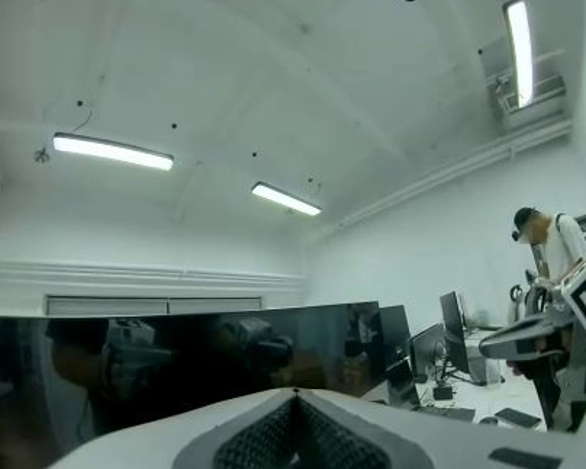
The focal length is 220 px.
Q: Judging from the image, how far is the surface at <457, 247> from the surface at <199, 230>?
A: Approximately 408.5 centimetres.
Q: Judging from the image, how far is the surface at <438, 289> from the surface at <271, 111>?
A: Approximately 331.8 centimetres.
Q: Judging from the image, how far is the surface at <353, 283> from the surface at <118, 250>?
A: Approximately 393.3 centimetres.
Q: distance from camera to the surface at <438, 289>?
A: Approximately 284.1 centimetres.
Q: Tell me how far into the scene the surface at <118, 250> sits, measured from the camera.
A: Approximately 267.0 centimetres.
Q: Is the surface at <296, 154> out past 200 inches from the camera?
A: No.
